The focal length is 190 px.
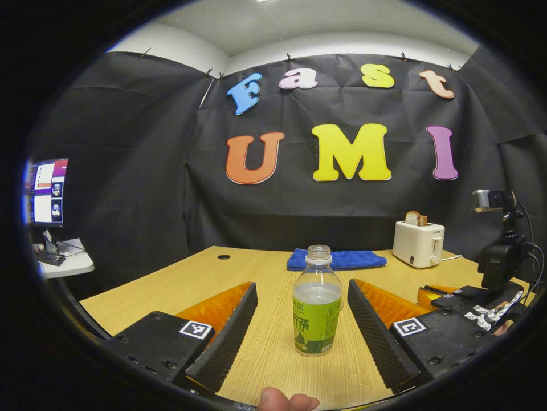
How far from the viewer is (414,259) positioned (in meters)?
0.418

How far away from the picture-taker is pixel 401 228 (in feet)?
1.723

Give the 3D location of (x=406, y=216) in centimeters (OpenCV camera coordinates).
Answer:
(48.9, 4.5, 54.3)

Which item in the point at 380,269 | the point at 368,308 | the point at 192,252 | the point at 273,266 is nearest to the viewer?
the point at 368,308

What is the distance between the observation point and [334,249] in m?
0.703

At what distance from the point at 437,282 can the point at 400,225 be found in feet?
0.956

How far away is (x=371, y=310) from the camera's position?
8.1cm

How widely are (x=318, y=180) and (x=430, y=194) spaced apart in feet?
1.690

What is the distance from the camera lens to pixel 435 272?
0.353 m

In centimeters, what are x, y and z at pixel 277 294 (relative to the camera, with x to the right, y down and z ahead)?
(0.3, 23.4, 38.0)

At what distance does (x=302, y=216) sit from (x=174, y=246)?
646mm

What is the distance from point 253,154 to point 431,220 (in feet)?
2.866

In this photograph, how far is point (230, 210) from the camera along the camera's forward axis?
0.819 metres

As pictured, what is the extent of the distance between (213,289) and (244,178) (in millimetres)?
560

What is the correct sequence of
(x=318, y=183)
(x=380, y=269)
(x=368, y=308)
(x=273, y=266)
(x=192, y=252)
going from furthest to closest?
1. (x=192, y=252)
2. (x=318, y=183)
3. (x=273, y=266)
4. (x=380, y=269)
5. (x=368, y=308)

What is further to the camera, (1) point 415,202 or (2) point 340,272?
(1) point 415,202

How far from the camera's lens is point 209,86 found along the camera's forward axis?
3.177ft

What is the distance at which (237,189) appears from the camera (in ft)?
2.687

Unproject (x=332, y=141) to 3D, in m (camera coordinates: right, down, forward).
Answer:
(0.241, -0.308, 0.698)

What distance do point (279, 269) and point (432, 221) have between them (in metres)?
0.682

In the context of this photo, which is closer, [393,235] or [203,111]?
[393,235]

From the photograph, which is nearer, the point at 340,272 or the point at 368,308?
the point at 368,308

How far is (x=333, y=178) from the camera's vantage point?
27.43 inches
